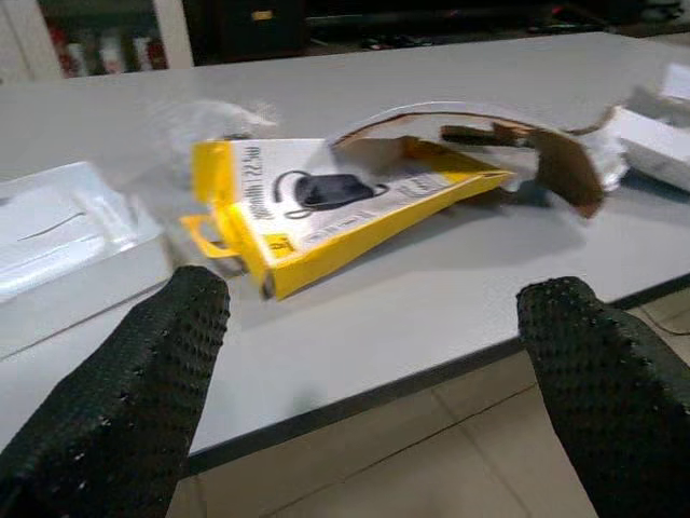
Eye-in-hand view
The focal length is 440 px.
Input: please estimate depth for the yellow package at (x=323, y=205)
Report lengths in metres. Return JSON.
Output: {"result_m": 0.290}
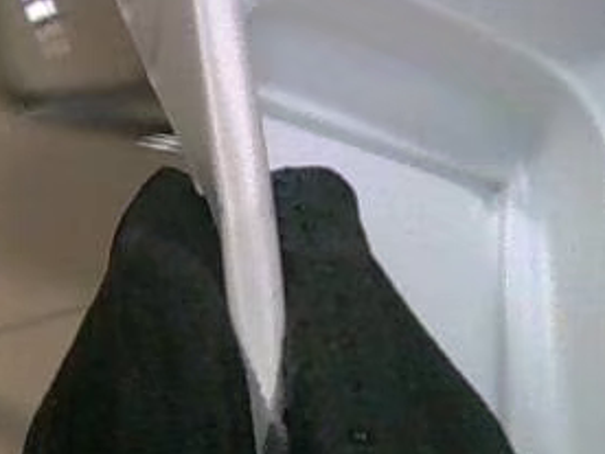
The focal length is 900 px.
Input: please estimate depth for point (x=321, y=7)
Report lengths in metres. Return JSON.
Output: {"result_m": 0.127}
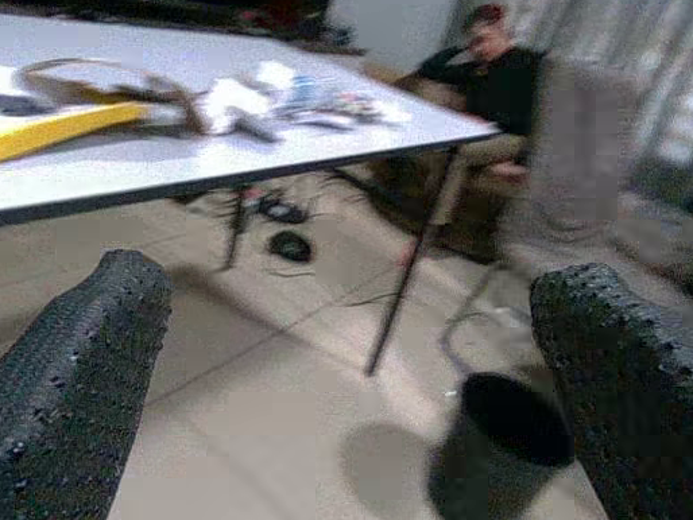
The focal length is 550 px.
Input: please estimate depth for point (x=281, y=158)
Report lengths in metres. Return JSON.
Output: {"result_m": 0.648}
